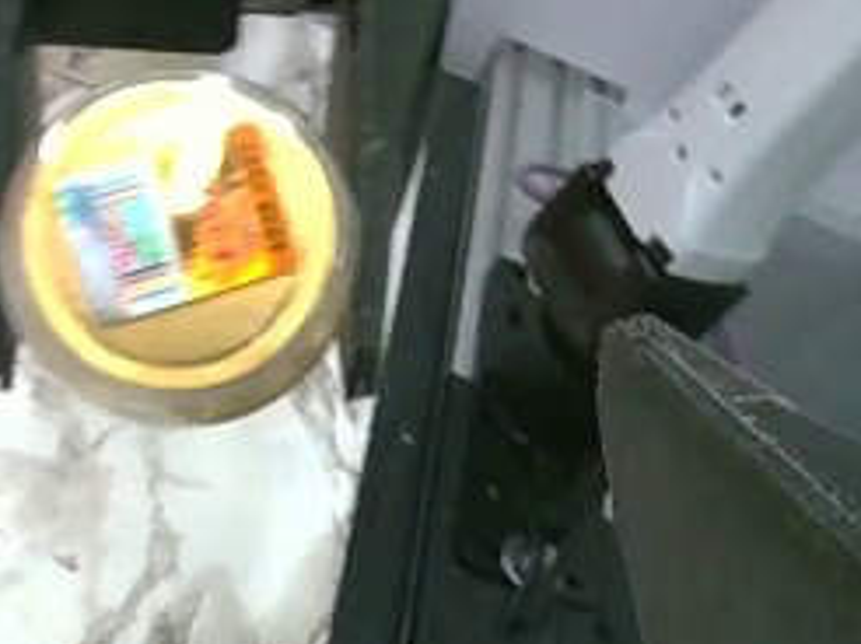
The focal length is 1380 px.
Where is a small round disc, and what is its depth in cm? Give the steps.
Location: (180, 215)
Opposite edges: (1, 246), (355, 246)
Size in the image = 355 - 1 = 354 px
Real size ≈ 4.4 cm
Depth = focal length * real size / size in the image = 1380 * 4.4 / 354 = 17.2 cm
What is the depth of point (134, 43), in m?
0.267
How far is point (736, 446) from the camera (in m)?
0.105
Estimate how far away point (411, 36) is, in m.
0.213
